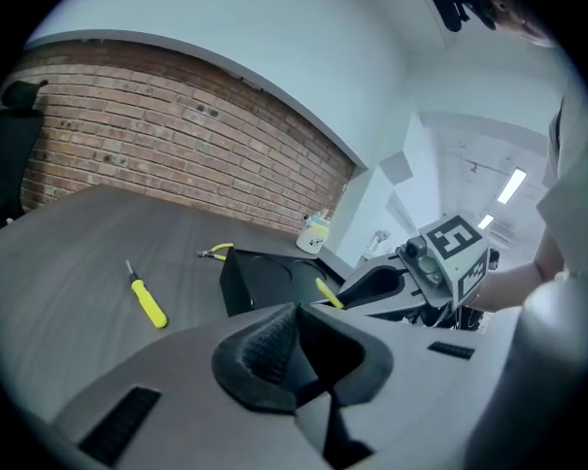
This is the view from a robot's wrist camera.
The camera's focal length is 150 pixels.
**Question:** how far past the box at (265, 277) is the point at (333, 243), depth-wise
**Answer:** Looks like 92.9 cm.

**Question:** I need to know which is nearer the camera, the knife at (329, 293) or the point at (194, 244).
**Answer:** Going with the knife at (329, 293).

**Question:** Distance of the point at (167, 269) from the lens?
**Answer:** It's roughly 21.7 cm from the lens.

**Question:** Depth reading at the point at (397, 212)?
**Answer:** Roughly 191.5 cm from the viewpoint.

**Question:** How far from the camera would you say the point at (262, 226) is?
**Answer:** Its depth is about 72.9 cm.

